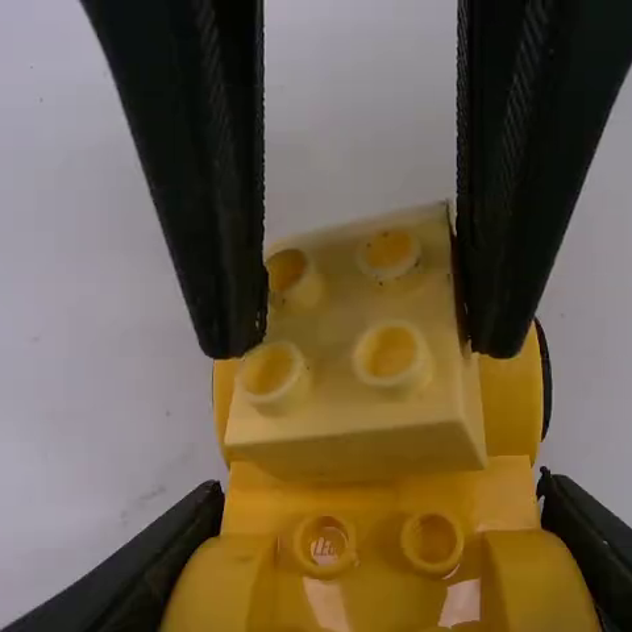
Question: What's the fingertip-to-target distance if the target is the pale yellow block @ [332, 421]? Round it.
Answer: 3 cm

